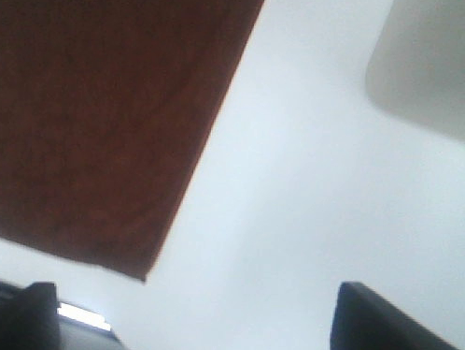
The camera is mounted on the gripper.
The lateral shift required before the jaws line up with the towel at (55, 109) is eleven centimetres to the left.
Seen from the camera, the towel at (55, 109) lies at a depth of thirty-nine centimetres.
